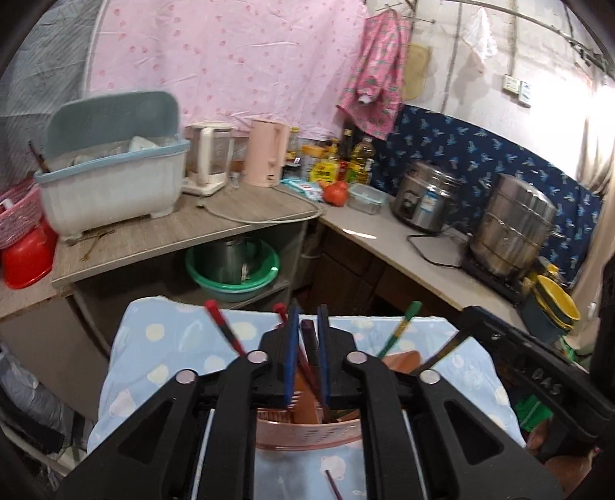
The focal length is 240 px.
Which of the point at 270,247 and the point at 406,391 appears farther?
the point at 270,247

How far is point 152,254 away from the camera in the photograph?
1.346 ft

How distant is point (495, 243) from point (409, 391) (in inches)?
30.66

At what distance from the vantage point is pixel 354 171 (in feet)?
3.414

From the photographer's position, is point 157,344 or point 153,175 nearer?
point 157,344

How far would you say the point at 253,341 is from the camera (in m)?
0.350

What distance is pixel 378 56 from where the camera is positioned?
0.803 meters

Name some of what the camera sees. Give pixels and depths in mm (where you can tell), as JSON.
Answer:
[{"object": "blue spotted cloth", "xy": [162, 346], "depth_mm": 293}, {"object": "steel steamer pot", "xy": [515, 227]}, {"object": "green basin", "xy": [263, 274]}, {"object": "rice cooker", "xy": [423, 200], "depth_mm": 806}, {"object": "loose chopstick", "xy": [333, 485]}, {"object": "pink perforated utensil holder", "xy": [308, 431], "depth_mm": 163}]

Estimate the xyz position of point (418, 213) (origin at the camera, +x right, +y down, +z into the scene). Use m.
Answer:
(0.426, -0.141, 0.836)

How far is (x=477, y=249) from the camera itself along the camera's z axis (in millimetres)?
667

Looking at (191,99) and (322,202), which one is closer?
(191,99)

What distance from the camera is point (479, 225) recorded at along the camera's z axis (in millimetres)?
666

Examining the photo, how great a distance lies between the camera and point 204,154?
1.940 feet

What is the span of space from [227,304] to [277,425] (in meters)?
0.667

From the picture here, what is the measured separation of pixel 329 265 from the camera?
97.8 centimetres

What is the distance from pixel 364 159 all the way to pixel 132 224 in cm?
94.5

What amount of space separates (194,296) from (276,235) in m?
0.386

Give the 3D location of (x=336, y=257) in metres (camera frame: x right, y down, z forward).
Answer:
(0.112, 0.028, 0.946)
